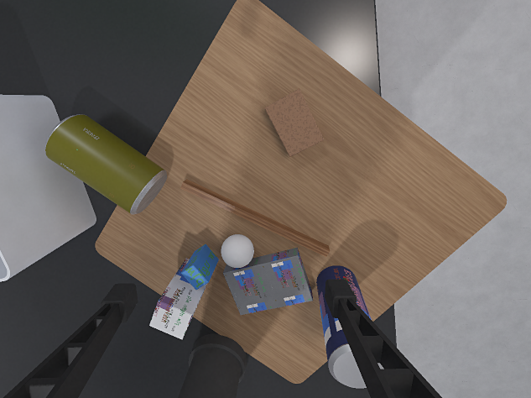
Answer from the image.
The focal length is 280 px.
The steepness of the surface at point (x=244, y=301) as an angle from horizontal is 0°.
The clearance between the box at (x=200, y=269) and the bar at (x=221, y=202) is 66 millimetres.
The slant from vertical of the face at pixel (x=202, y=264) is 0°.
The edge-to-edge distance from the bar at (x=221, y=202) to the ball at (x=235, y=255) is 22 millimetres.
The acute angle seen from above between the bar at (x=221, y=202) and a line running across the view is 25°.
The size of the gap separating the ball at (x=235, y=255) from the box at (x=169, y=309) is 38 millimetres.
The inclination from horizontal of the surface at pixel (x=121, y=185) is 10°.
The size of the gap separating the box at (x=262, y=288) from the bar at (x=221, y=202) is 11 millimetres.
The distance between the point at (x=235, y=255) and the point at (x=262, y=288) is 71 millimetres.
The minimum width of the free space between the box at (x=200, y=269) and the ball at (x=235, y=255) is 20 millimetres.
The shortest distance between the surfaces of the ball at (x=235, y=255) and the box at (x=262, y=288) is 5 millimetres.
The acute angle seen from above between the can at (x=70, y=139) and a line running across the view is 36°.
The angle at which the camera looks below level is 70°.
